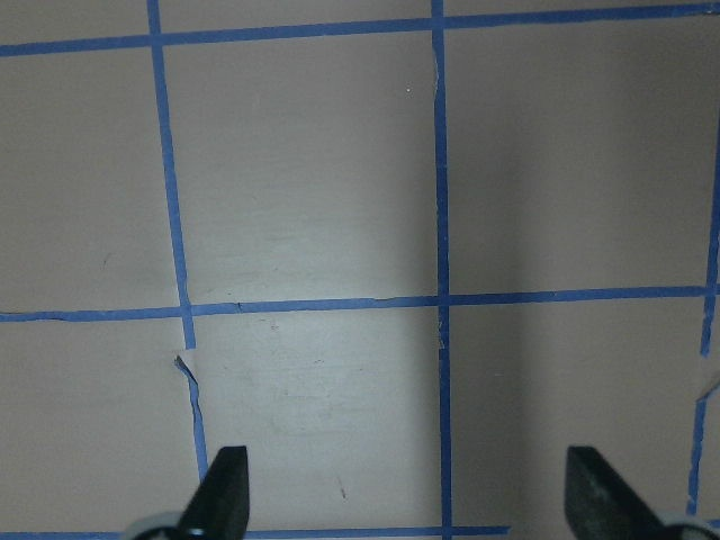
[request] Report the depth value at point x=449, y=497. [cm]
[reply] The depth is 51.9 centimetres.
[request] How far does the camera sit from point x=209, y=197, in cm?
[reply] The depth is 46.9 centimetres.
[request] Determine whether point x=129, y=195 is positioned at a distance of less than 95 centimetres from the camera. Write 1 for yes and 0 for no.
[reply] 1
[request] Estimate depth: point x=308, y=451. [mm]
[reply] 514 millimetres from the camera.
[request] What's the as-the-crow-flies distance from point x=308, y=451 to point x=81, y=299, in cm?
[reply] I get 26.1 centimetres.
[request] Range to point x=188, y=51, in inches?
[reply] 17.6 inches, roughly.
